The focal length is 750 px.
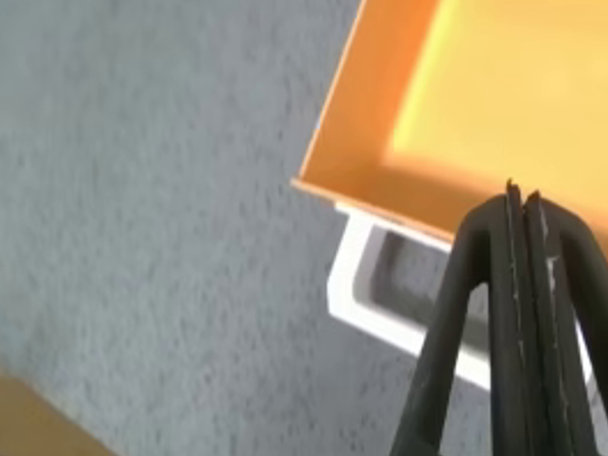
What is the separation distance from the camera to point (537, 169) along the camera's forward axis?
36.5cm

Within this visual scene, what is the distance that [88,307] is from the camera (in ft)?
1.860

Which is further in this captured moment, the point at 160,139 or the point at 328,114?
the point at 160,139

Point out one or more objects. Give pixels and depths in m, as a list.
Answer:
- handle (383, 284): 0.415 m

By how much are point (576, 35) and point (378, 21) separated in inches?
3.96

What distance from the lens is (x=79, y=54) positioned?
24.80 inches

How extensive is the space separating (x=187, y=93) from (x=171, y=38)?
0.162ft

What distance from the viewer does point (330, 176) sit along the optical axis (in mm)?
393

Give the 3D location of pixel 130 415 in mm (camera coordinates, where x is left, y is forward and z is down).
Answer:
(110, 520, 124)

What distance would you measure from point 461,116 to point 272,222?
0.140 meters

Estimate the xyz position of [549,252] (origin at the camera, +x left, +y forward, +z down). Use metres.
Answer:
(-0.036, 0.104, 0.003)

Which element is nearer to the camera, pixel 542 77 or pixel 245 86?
pixel 542 77

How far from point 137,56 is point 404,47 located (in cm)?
25.3

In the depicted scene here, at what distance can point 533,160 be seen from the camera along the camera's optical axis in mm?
367

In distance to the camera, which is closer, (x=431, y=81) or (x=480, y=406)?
(x=480, y=406)

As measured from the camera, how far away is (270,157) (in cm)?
48.5

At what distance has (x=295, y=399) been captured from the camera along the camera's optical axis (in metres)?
0.438

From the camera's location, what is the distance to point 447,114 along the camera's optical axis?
402 millimetres
